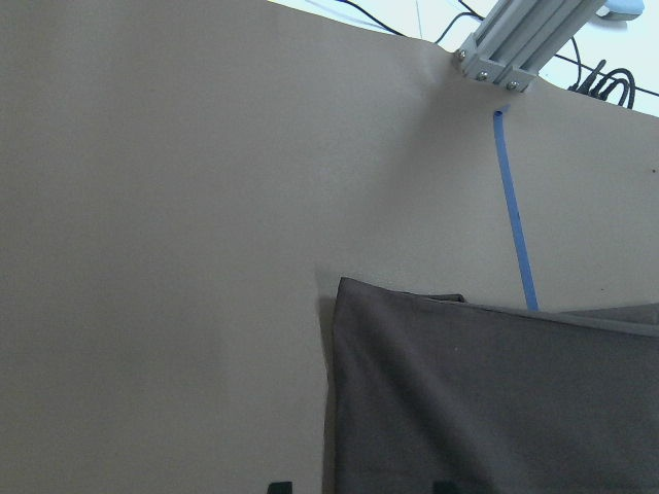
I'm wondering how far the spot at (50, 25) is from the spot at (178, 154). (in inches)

4.8

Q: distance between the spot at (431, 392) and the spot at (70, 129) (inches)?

10.6

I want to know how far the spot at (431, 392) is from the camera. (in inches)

11.5

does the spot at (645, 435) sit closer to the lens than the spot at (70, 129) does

No

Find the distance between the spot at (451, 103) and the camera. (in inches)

16.1

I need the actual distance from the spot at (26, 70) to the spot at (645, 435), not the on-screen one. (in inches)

18.7

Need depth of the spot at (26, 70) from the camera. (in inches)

11.5

